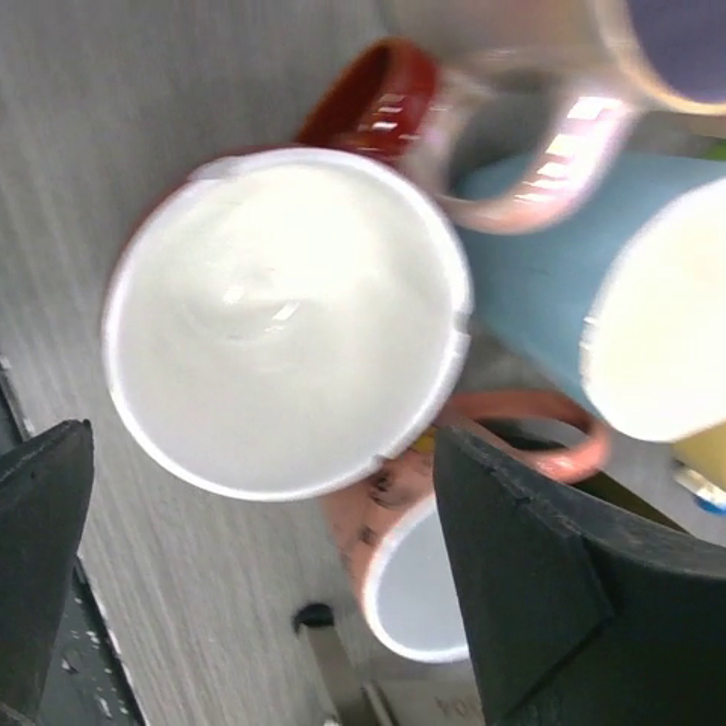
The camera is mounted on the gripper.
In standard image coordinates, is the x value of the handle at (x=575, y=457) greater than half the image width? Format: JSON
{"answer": "yes"}
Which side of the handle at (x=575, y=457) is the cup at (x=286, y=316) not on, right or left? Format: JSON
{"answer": "right"}
